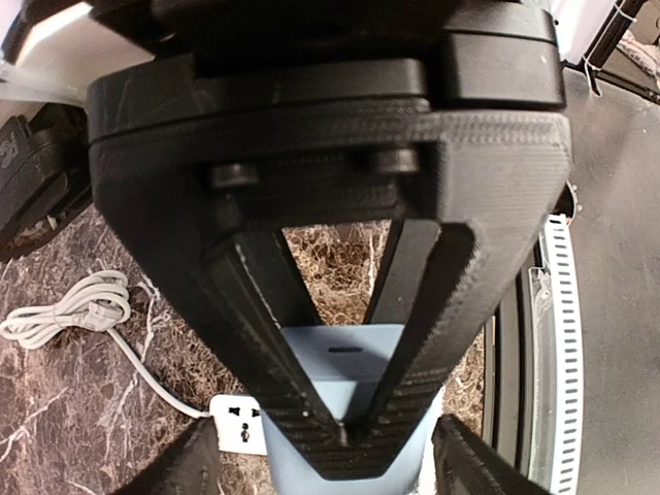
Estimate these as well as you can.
Suppose the white strip at (560, 260) is slid to the left in the camera's view while the gripper stays still. Relative to the gripper, is the white strip at (560, 260) moving away from it or toward it?
toward it
Drawing a vertical divider line midway between the white strip at (560, 260) and the plug at (237, 413), which side of it is the plug at (237, 413) on, left or right?
left
If the image were displayed upside down on a monitor, which of the plug at (237, 413) or the white strip at (560, 260) would a viewer see further down the screen?
the white strip
